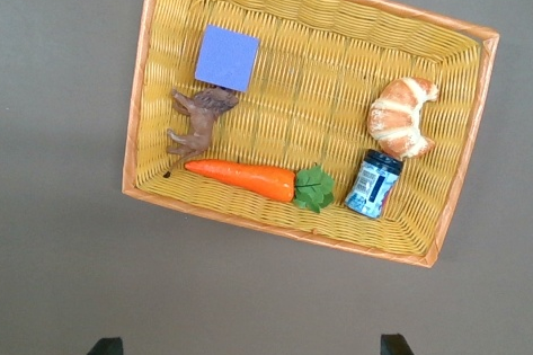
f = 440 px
Query: After a 20 centimetres push forward along its pointing axis, is the end effector still shy of the yellow basket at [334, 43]?
Result: yes
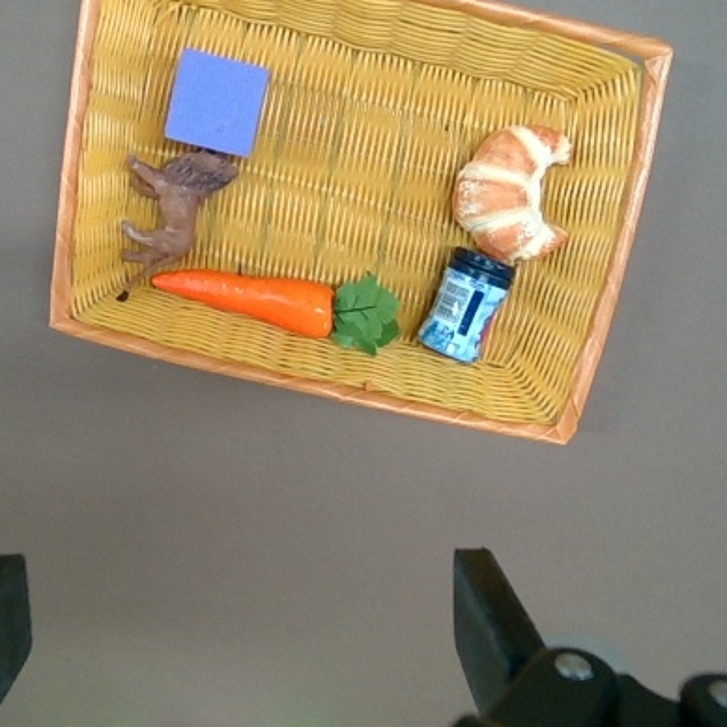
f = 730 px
Query: After a 20 centimetres push forward along its pointing axis, is the end effector still shy of the yellow basket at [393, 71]?
Result: yes
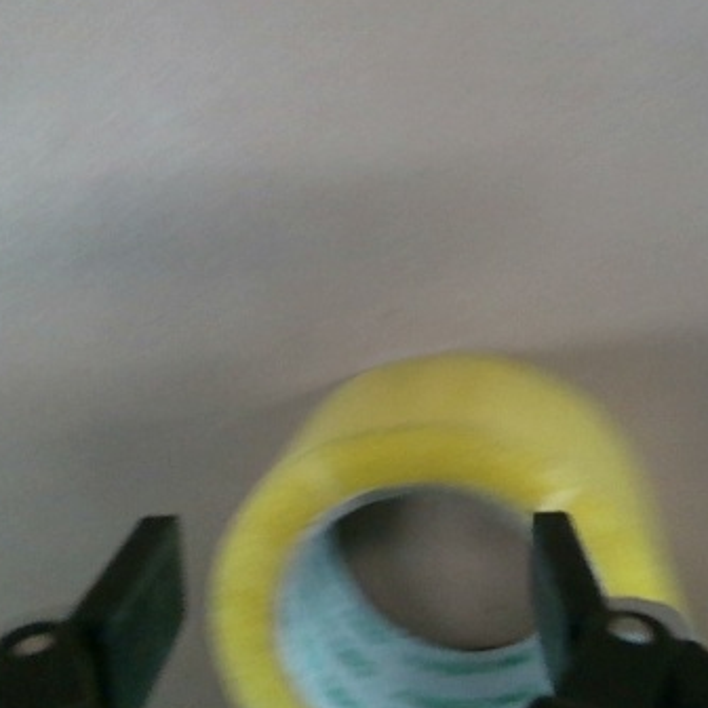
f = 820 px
Query: After a 6.6 centimetres push forward along its pointing axis, is the end effector still shy of the tape?
Result: no
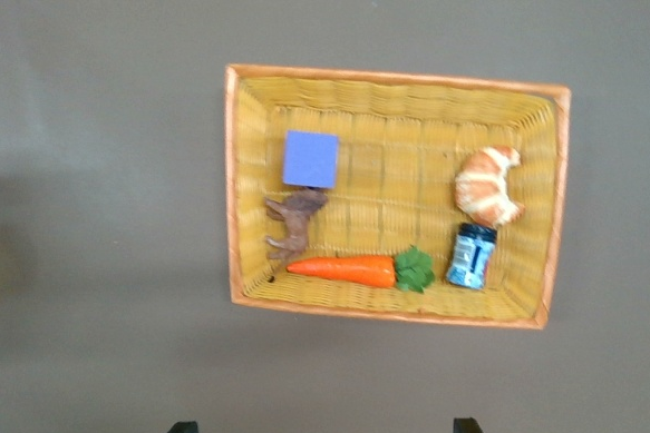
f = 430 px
Query: After a 50 centimetres push forward along its pointing axis, is the end effector still shy of the blue can?
Result: no
